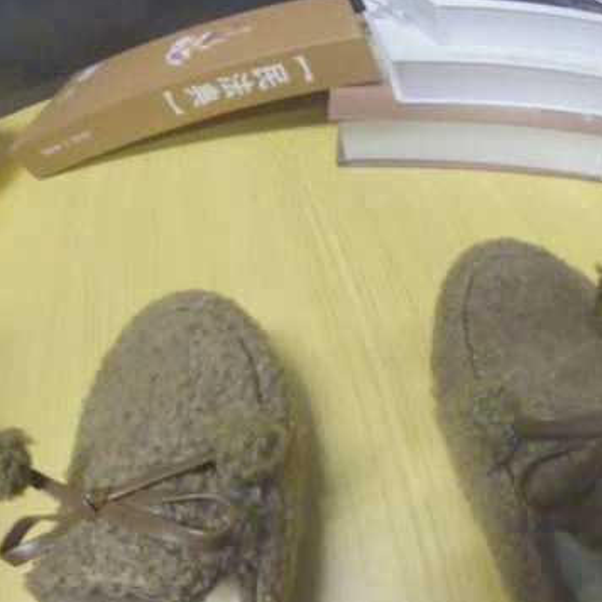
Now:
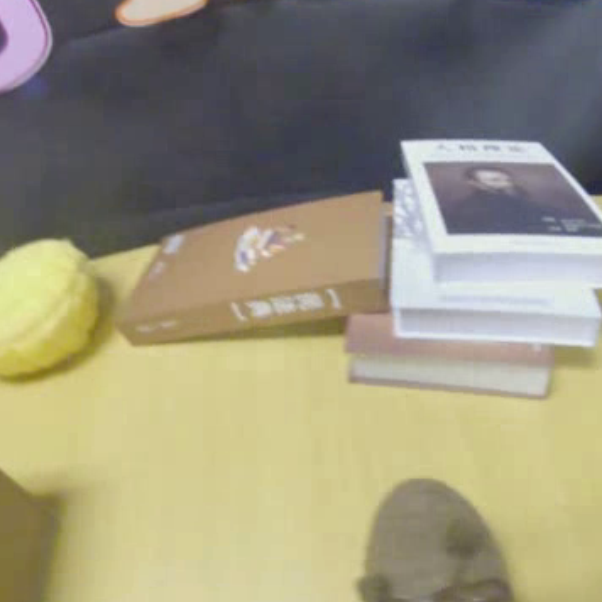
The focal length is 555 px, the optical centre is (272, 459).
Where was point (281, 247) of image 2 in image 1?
[224, 39]
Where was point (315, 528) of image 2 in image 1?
[331, 352]
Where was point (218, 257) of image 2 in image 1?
[144, 64]
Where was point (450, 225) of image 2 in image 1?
out of view
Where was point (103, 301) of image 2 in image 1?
[1, 147]
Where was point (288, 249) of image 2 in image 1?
[233, 39]
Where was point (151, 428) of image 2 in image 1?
[64, 261]
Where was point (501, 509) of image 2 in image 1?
out of view
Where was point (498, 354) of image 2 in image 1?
[542, 123]
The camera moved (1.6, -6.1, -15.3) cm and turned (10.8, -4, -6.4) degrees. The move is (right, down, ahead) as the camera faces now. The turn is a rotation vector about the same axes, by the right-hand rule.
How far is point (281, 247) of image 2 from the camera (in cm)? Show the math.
Same point in image 1: (224, 39)
Lens distortion: too large to triangulate
Depth ≈ 52.7 cm
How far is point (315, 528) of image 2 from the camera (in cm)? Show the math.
Same point in image 1: (331, 352)
Lens distortion: too large to triangulate
Depth ≈ 39.7 cm
